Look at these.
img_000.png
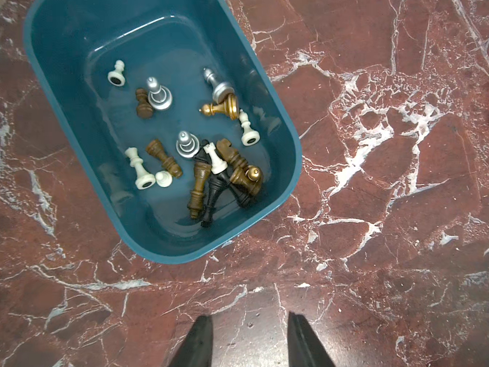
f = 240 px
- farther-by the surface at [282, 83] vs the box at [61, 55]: 6 cm
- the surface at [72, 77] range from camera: 24 cm
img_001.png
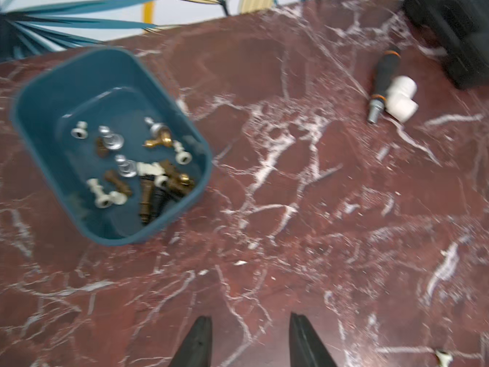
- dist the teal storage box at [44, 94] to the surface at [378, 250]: 50 cm
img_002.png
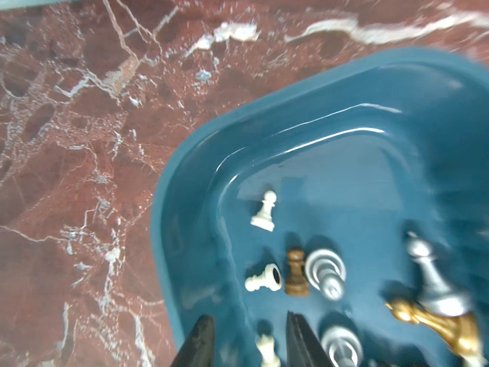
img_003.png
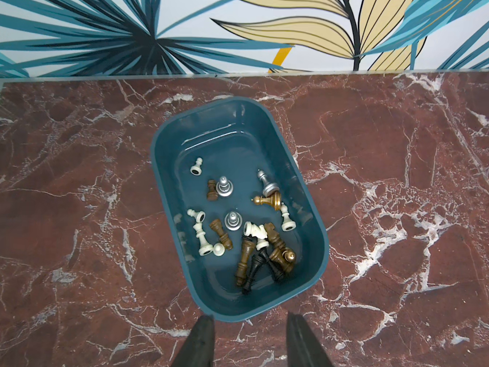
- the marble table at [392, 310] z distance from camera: 32 cm
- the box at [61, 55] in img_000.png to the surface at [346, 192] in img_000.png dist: 32 cm
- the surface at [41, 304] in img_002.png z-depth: 21 cm
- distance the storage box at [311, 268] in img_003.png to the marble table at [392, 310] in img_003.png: 14 cm
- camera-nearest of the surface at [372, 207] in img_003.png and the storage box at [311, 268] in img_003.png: The storage box at [311, 268] in img_003.png
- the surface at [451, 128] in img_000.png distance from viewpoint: 30 cm
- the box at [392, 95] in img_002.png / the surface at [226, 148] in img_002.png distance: 9 cm
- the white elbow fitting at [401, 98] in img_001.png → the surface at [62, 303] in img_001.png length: 56 cm
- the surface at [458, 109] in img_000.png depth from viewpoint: 30 cm
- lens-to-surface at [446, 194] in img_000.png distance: 29 cm
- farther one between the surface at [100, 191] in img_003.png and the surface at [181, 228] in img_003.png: The surface at [100, 191] in img_003.png
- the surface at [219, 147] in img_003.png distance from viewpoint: 38 cm
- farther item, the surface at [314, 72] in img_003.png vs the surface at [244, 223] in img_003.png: The surface at [314, 72] in img_003.png
